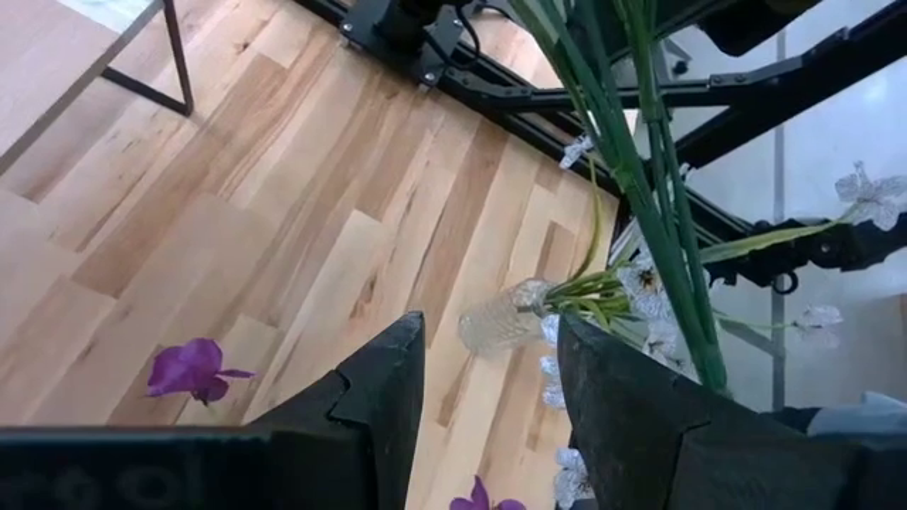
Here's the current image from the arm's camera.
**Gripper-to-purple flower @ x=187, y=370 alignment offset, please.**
4 inches left, 2 inches down

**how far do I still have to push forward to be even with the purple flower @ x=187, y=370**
2 inches

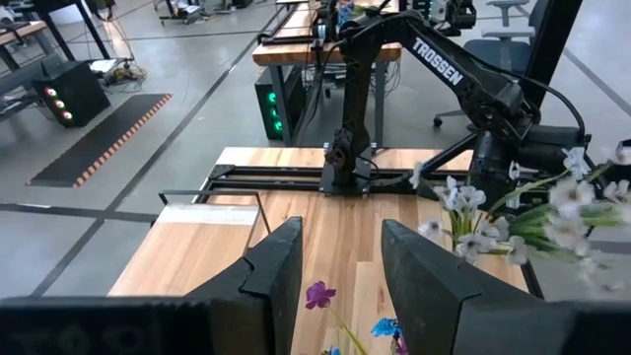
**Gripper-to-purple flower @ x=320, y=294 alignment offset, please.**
0 inches left, 7 inches down

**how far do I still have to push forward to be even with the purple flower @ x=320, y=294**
8 inches

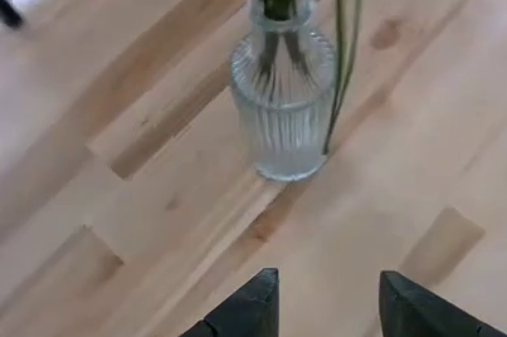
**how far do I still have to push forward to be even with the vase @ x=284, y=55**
4 inches

